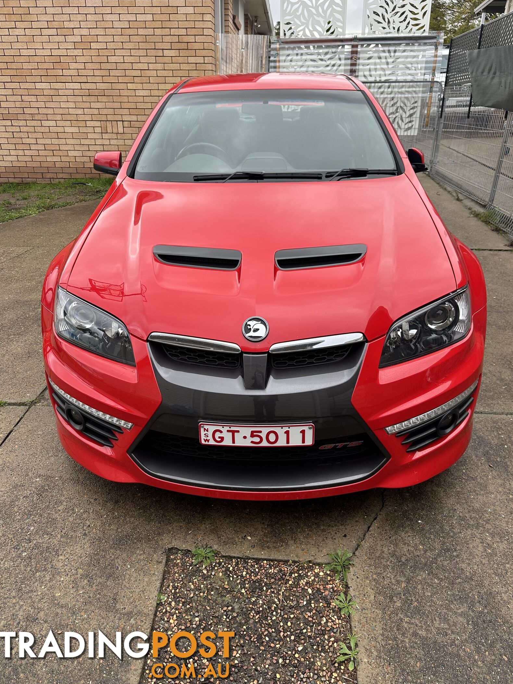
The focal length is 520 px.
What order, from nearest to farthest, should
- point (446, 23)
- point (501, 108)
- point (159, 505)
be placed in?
point (159, 505), point (501, 108), point (446, 23)

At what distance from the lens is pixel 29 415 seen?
8.93ft

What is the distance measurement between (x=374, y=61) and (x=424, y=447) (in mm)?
11877

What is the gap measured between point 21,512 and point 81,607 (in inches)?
22.2

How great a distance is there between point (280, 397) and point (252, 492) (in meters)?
0.37

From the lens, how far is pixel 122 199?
8.05 ft

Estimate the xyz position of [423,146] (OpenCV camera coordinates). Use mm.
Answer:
(3281, -3844, 10156)

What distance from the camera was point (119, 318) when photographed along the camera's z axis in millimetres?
1803

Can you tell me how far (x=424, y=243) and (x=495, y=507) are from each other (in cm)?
111

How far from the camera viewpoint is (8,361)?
3.24 m

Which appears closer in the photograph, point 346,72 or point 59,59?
point 59,59

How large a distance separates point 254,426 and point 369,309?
1.80 ft

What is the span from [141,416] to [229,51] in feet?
28.3

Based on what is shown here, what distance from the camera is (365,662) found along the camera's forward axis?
5.08 feet

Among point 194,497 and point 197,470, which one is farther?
point 194,497

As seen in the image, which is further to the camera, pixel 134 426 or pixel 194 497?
pixel 194 497

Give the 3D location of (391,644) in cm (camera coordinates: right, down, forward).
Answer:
(41, 93, 160)

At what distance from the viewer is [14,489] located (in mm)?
2227

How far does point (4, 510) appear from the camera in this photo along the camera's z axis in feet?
6.94

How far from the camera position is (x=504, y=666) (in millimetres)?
1528

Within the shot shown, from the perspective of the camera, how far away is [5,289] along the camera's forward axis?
14.5ft

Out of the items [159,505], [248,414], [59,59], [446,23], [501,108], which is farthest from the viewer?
[446,23]

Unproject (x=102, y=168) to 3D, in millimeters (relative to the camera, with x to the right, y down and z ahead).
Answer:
(-963, -1086, 3244)
